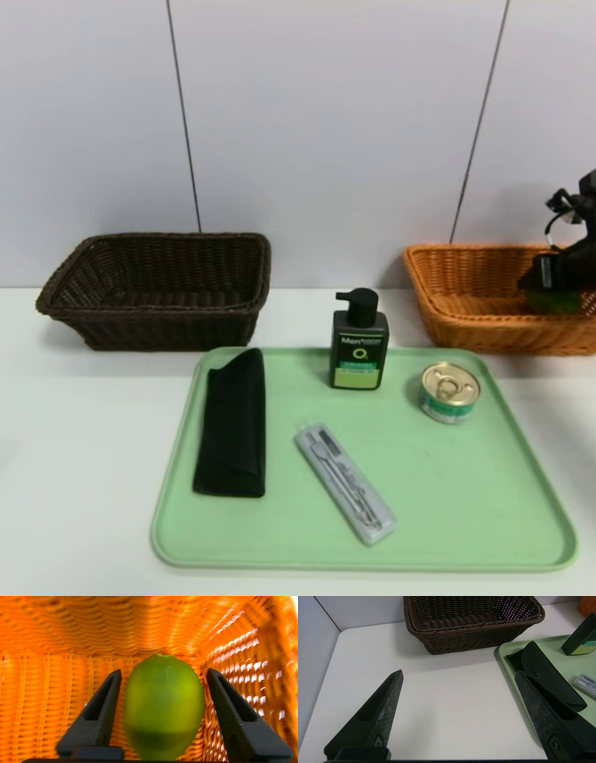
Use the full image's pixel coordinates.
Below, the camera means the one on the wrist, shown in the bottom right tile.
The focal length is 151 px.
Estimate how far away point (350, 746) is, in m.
0.06
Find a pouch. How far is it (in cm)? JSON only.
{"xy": [545, 672], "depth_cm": 30.4}
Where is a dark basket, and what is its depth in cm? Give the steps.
Location: (470, 626)
Edge pixels: (405, 625), (532, 625)
Apparent size = 532 - 405 = 127 px
True size ~ 26.7 cm
Distance from the camera = focal length * true size / apparent size = 151 * 26.7 / 127 = 31.7 cm
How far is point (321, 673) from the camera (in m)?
0.36
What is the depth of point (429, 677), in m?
0.35
